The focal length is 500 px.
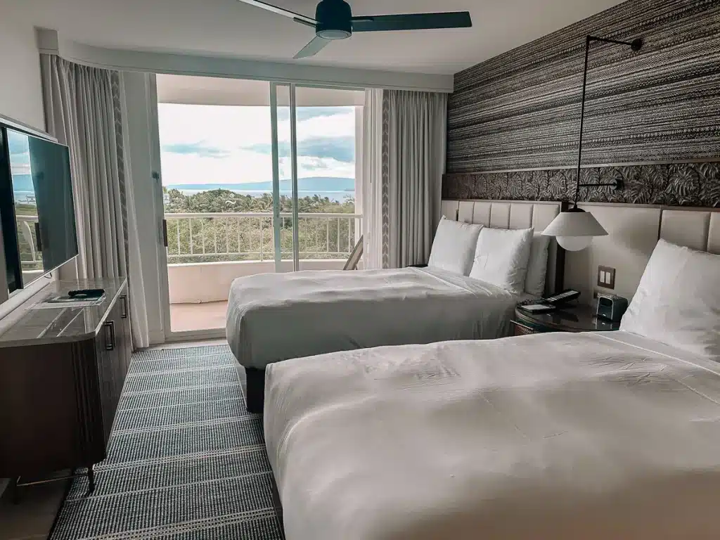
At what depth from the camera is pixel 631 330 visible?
2455mm

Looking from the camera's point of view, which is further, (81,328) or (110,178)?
(110,178)

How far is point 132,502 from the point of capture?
224 cm

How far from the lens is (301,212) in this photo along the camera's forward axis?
499cm

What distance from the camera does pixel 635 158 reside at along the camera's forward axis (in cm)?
289

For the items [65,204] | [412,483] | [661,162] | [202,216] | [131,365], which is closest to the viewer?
[412,483]

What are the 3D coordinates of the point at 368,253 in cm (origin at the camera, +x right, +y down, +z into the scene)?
(9, -17, 511)

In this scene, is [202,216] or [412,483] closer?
[412,483]

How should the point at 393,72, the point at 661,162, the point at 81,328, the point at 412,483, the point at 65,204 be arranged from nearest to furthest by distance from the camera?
1. the point at 412,483
2. the point at 81,328
3. the point at 661,162
4. the point at 65,204
5. the point at 393,72

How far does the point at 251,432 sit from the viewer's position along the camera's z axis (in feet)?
9.45

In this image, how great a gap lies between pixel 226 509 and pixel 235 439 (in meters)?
0.63

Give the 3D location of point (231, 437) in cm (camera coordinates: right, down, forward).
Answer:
(-73, 95, 282)

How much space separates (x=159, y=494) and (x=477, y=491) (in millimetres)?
1722

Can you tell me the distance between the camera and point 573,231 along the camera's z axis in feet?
9.03

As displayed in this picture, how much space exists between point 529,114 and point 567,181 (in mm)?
746

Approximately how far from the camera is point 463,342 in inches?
91.3

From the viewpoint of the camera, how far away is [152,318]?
4516 mm

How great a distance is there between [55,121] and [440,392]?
3560 mm

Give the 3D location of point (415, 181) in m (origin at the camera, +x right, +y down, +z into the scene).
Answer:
(0.56, -0.89, 4.98)

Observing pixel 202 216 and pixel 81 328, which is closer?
pixel 81 328

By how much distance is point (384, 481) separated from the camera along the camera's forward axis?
1.23 metres

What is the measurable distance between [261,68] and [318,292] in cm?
227

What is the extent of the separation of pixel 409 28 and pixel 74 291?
8.04ft
